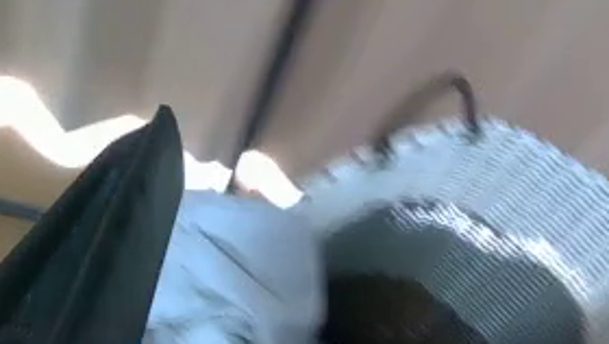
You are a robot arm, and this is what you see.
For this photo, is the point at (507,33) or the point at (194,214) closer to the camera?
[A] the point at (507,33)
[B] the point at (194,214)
[B]
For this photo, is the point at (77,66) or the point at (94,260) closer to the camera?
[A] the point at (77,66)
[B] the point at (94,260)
[B]
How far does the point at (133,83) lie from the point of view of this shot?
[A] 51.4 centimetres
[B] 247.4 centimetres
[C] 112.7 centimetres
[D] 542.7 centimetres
[C]
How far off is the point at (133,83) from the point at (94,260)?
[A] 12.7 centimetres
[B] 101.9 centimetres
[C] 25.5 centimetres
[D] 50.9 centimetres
[B]
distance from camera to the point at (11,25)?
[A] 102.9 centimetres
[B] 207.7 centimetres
[A]
